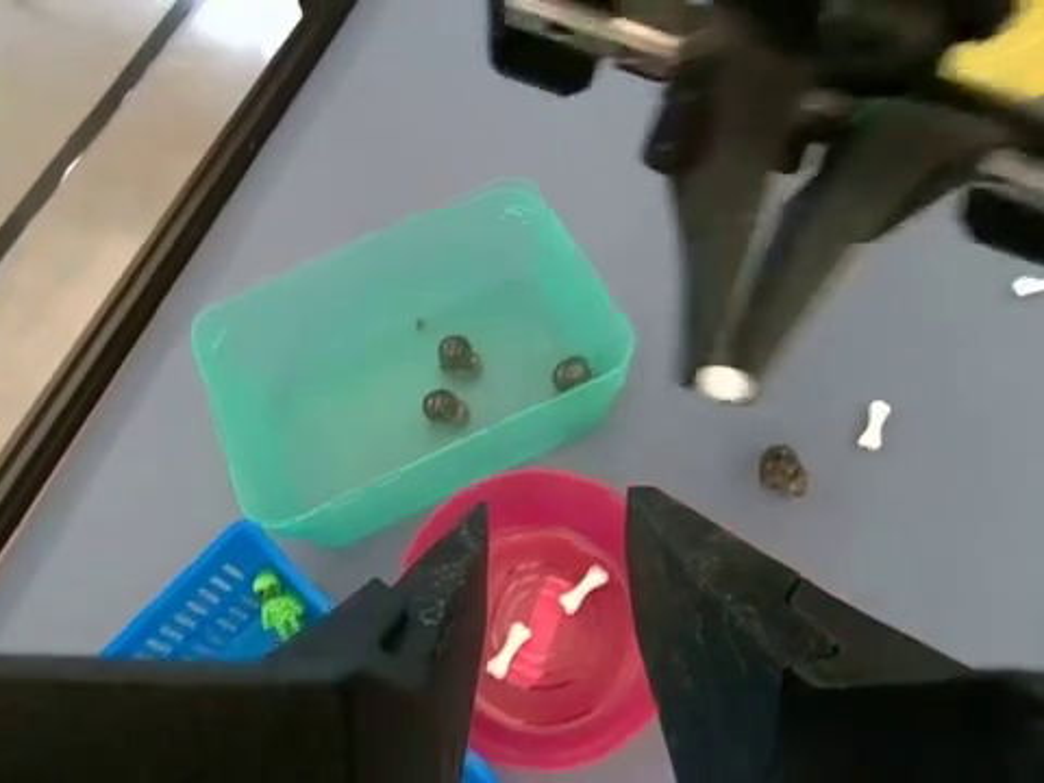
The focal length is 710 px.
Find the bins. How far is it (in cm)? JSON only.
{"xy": [405, 357], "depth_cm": 39.6}
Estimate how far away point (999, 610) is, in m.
0.302
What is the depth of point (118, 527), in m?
0.369
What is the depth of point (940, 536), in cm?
31.8
